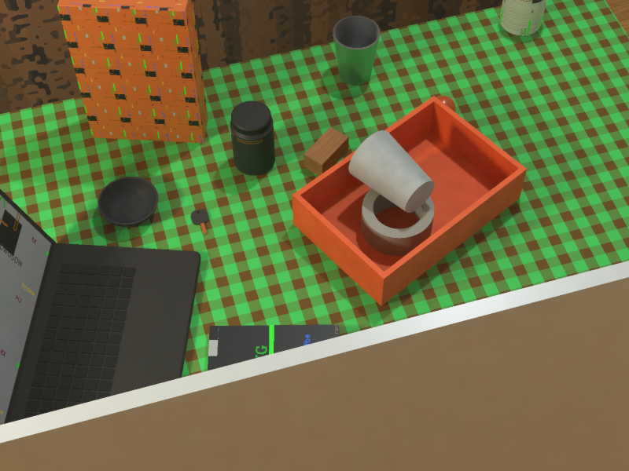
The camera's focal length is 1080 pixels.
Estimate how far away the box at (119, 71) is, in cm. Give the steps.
Actual span ≈ 19.3 cm
Opposite edges: (75, 71), (201, 71)
Apparent span = 201 − 75 = 126 px
Distance from the camera = focal length × actual span ÷ apparent span = 1080 × 19.3 ÷ 126 = 165.4 cm
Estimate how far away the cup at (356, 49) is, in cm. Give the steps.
Actual span ≈ 11.5 cm
Opposite edges: (356, 16), (356, 85)
Apparent span = 85 − 16 = 69 px
Distance from the camera = focal length × actual span ÷ apparent span = 1080 × 11.5 ÷ 69 = 180.0 cm
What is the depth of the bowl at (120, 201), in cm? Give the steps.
Actual span ≈ 9.1 cm
Opposite edges: (98, 201), (157, 201)
Apparent span = 157 − 98 = 59 px
Distance from the camera = focal length × actual span ÷ apparent span = 1080 × 9.1 ÷ 59 = 166.6 cm
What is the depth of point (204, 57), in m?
2.213
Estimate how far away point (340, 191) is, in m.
1.705
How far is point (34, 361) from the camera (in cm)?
153.3
